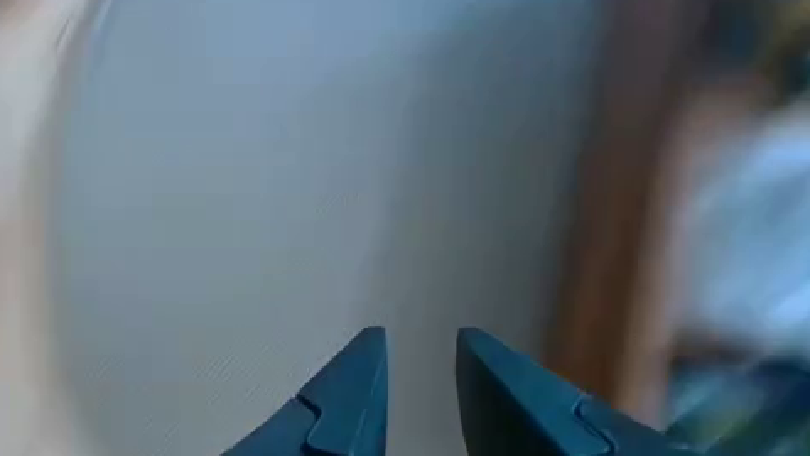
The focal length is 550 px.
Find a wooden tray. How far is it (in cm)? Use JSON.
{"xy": [621, 203], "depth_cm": 17.8}
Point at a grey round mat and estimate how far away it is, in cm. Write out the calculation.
Position in the image: (319, 188)
Opposite edges: (53, 170), (556, 264)
Size in the image = sqrt((556 - 53)^2 + (264 - 170)^2) = 512 px
True size: about 16.5 cm
Depth = focal length * true size / size in the image = 550 * 16.5 / 512 = 17.7 cm
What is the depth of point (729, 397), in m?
0.148
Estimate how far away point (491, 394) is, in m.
0.084
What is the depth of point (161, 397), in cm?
15.3
